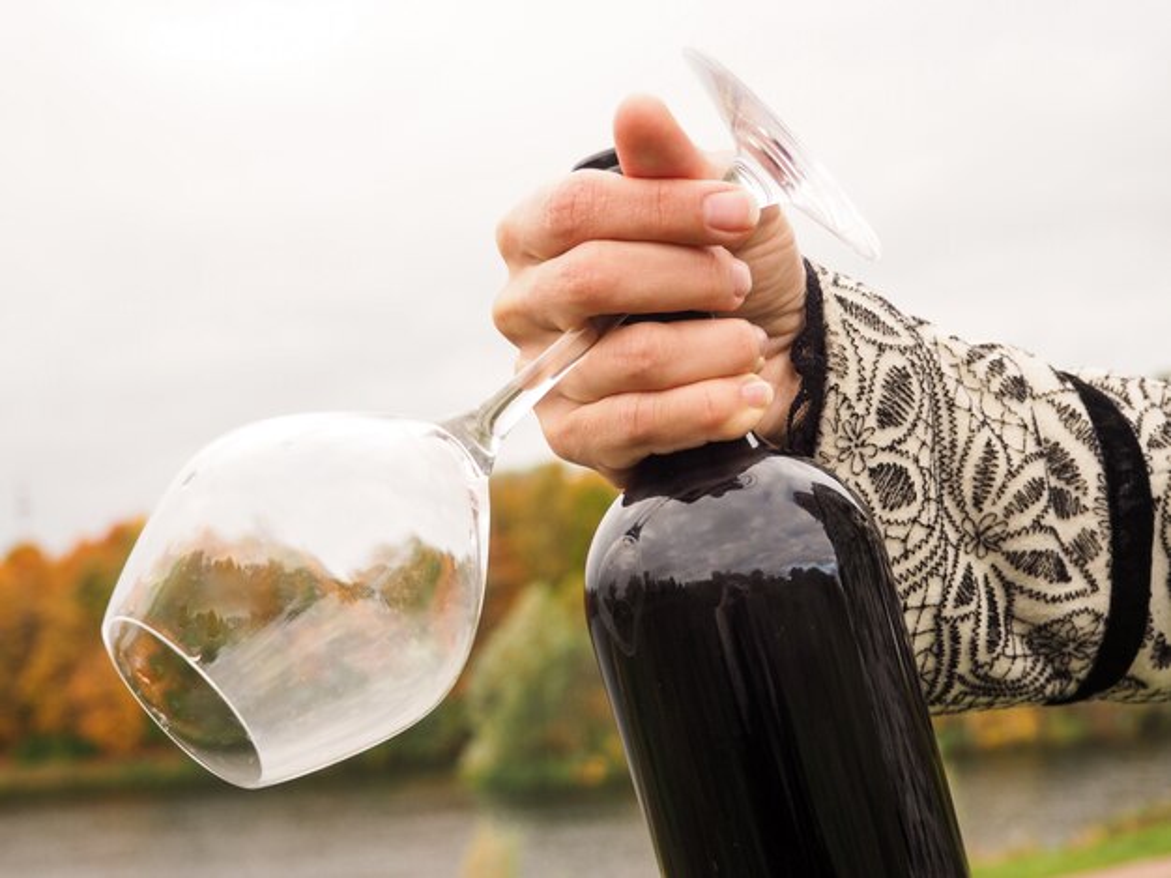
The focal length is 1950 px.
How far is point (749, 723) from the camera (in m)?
0.51
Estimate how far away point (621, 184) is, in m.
0.52
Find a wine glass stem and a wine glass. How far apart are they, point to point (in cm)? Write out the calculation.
Wine glass stem: pixel (567, 354), depth ≈ 52.0 cm
Wine glass: pixel (356, 545), depth ≈ 45.7 cm
Difference in the image plane ≈ 6.8 cm
Depth difference = 52.0 - 45.7 = 6.3 cm
Distance = sqrt(difference in the image plane^2 + depth difference^2) = sqrt(6.8^2 + 6.3^2) = 9.3 cm
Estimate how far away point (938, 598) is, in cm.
65.2
